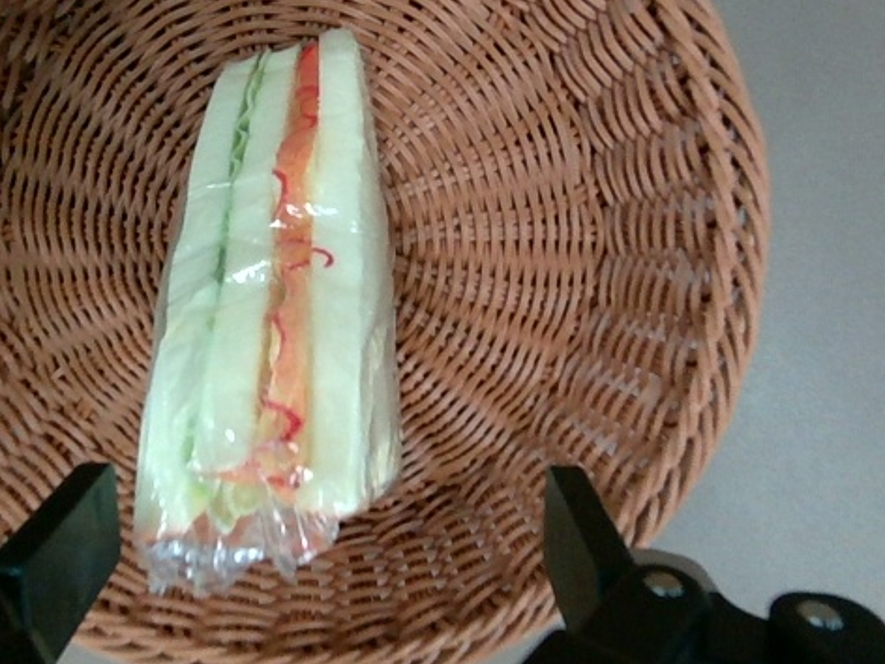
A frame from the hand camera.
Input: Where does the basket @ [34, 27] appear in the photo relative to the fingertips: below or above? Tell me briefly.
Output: In the photo, the basket @ [34, 27] is above the fingertips.
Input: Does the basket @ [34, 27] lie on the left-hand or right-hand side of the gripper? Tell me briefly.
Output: Left, judging by the image.
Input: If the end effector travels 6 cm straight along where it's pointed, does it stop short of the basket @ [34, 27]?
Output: yes
